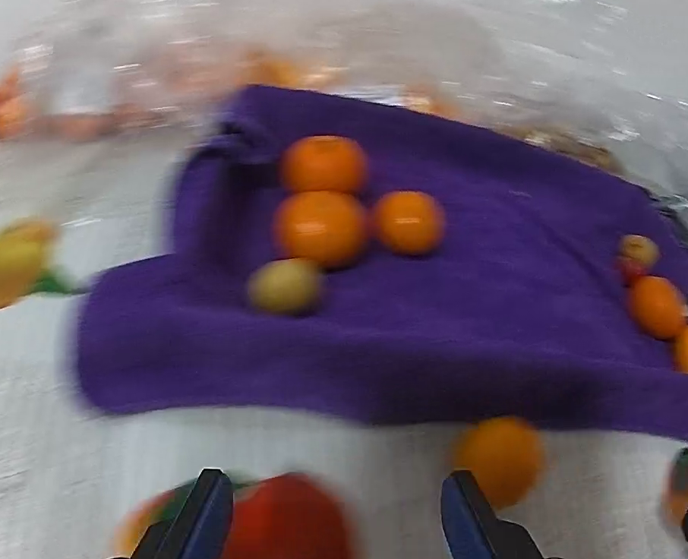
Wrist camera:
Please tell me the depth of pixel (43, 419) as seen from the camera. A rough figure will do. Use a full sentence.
The scene depth at pixel (43, 419) is 145 millimetres.
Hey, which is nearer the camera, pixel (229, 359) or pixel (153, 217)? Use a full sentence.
In the comparison between pixel (229, 359) and pixel (153, 217), the closer to the camera is pixel (229, 359).
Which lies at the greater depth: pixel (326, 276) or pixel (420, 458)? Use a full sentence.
For pixel (326, 276) versus pixel (420, 458), the deeper object is pixel (326, 276).
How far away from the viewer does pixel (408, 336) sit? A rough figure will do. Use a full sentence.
The distance from the camera to pixel (408, 336) is 162 millimetres.
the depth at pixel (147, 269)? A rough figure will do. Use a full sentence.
Pixel (147, 269) sits 155 millimetres from the camera.
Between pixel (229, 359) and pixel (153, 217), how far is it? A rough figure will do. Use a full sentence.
The Euclidean distance from pixel (153, 217) to pixel (229, 359) measures 120 millimetres.
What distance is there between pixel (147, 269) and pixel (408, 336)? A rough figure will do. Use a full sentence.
The actual distance between pixel (147, 269) and pixel (408, 336) is close to 95 millimetres.
